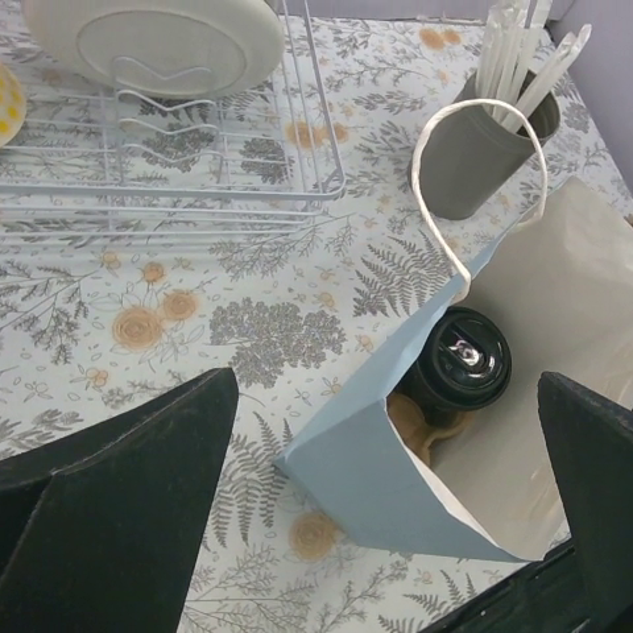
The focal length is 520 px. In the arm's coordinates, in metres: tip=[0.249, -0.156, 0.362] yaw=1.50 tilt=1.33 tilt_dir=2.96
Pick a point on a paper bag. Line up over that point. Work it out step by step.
Paper bag: at (580, 297)
Spot straight below the gripper: (220, 496)
Gap right in the image ~ 0.211 m
Gap up in the image ~ 0.132 m
Image right, in the arm's axes = (cos(yaw), sin(yaw)) = (cos(1.50), sin(1.50)) = (0.071, 0.997)
Image up, in the arm's axes = (-sin(yaw), cos(yaw)) = (-0.997, 0.071)
Move = gap right * image right + gap up * image up = 0.211 * (0.071, 0.997) + 0.132 * (-0.997, 0.071) = (-0.117, 0.220) m
Goal = tip + move = (0.249, -0.156) + (-0.117, 0.220) = (0.132, 0.064) m
Distance to move = sqrt((-0.117)**2 + 0.220**2) = 0.249 m
Lined up before the move (within 0.02 m)? 0.249 >= 0.02, so no
